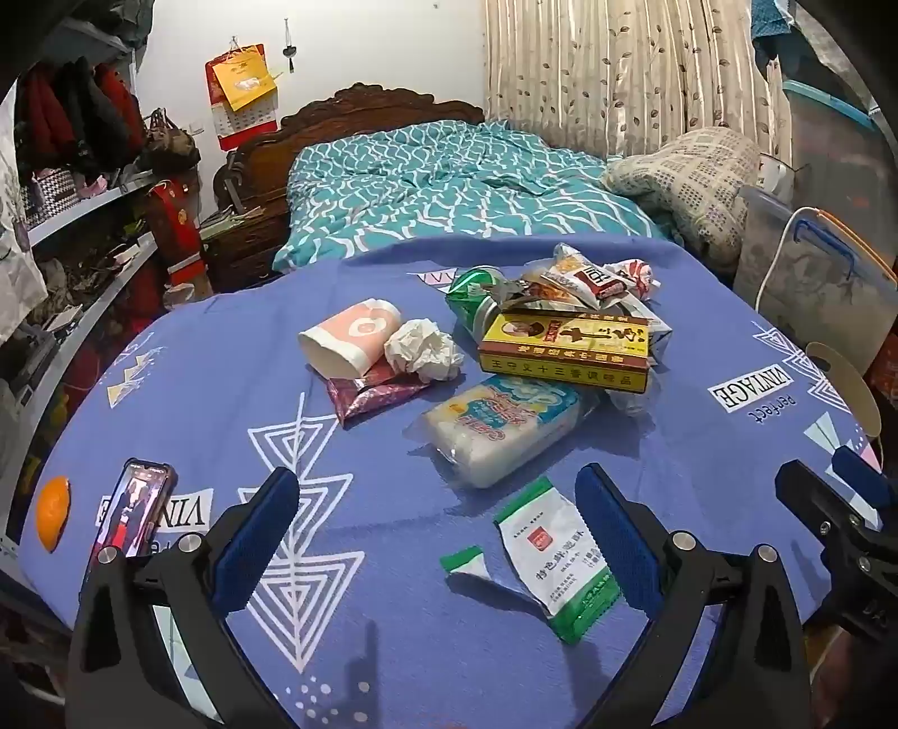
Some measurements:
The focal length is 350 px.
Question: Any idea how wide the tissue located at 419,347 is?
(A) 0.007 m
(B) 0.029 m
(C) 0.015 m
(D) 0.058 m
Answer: D

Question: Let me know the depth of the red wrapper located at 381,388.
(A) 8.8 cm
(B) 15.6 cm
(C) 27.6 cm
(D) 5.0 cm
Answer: C

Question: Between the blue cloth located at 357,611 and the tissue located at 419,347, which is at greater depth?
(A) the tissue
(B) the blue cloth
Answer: A

